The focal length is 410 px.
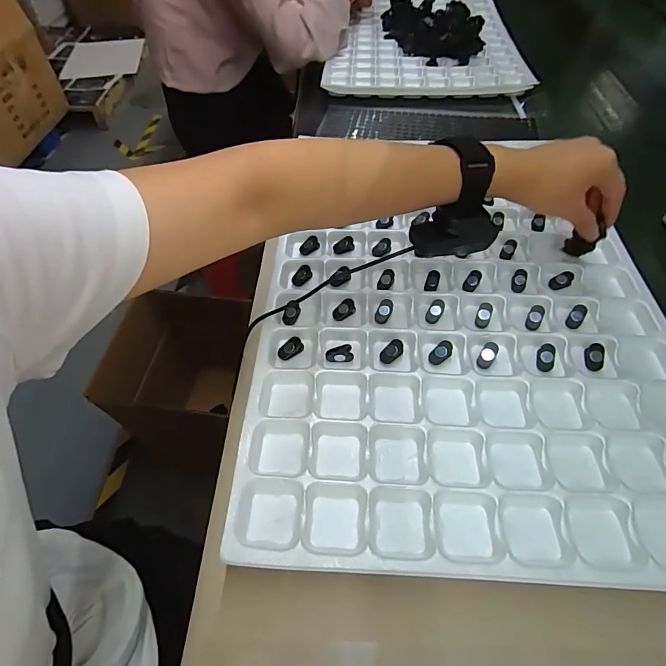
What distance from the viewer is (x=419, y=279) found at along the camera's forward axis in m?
0.413

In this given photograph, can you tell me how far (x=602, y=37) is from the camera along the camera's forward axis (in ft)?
3.444

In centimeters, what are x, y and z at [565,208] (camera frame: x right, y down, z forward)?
(19.4, -10.4, 34.0)

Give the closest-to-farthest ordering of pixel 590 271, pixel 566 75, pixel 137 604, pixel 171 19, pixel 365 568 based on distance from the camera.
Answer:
pixel 365 568, pixel 137 604, pixel 590 271, pixel 171 19, pixel 566 75

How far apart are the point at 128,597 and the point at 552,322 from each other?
437 mm

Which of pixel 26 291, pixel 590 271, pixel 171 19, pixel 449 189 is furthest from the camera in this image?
pixel 171 19

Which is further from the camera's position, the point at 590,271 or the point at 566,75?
the point at 566,75

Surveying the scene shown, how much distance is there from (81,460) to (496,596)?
3.664 feet

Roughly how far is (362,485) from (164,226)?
206 millimetres

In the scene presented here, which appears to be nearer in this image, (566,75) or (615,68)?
(615,68)

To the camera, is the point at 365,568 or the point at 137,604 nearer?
the point at 365,568

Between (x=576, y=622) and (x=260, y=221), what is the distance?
332 mm

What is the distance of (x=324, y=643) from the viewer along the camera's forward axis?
258 millimetres

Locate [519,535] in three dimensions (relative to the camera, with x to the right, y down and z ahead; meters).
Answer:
(0.122, 0.132, 0.266)

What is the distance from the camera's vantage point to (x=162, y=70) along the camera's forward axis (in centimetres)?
82.3

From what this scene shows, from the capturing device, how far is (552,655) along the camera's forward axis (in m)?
0.250

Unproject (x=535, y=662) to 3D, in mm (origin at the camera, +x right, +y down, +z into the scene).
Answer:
(124, 201, 249)

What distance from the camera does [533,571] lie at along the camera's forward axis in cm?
24.2

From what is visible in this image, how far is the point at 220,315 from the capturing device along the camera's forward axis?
0.906 meters

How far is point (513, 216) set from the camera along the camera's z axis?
1.491 ft

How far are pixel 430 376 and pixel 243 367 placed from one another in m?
0.173

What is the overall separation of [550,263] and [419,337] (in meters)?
0.165

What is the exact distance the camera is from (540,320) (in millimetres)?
361
